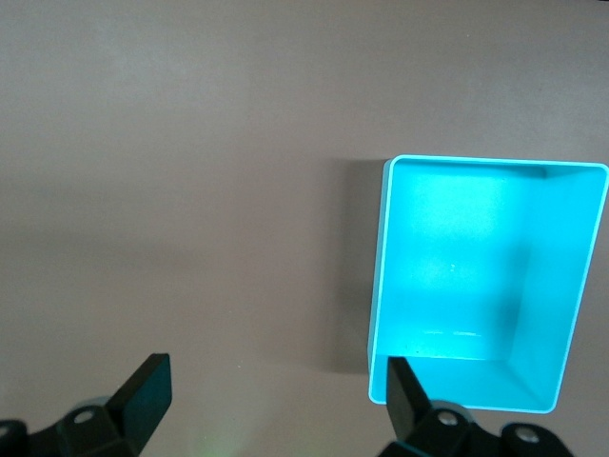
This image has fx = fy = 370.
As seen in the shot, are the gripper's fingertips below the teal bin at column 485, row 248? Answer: yes
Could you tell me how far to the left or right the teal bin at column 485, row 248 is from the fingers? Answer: 0.27 m right
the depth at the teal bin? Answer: 0.52 m
